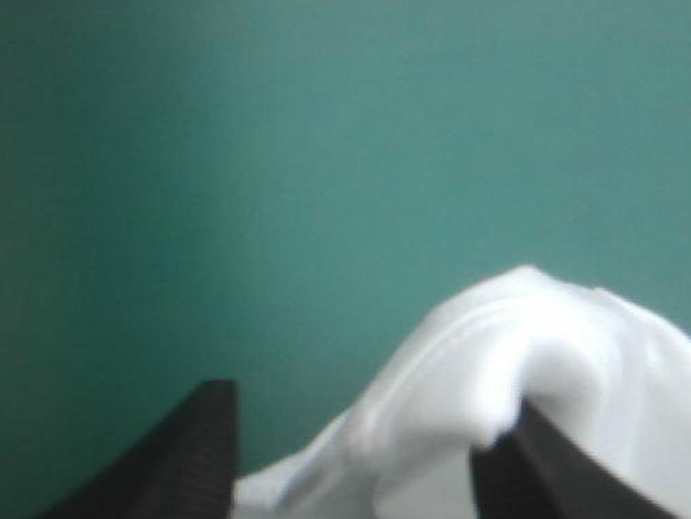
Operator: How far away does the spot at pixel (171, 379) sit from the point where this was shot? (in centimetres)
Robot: 18.9 cm
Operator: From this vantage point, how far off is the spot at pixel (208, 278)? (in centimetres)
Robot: 20.0 cm
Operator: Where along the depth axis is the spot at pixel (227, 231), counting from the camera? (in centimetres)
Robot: 20.5 cm
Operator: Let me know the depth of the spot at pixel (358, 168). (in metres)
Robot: 0.216 m
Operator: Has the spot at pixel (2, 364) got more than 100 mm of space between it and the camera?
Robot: yep
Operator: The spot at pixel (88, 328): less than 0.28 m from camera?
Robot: yep
